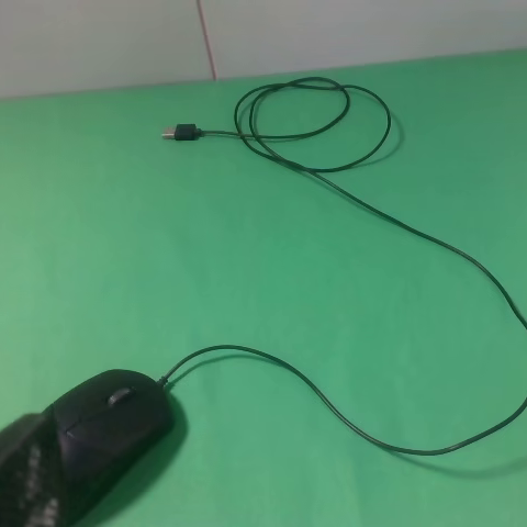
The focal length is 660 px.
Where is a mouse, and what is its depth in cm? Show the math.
Location: (112, 417)
Edges: (59, 397), (129, 467)
Apparent size = √((129 − 59)² + (467 − 397)²) = 99 px
Actual size ≈ 6.0 cm
Distance from the camera = focal length × actual size / apparent size = 660 × 6.0 / 99 = 40.0 cm
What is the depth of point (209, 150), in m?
0.599
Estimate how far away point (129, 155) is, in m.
0.605
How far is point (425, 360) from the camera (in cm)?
42.5
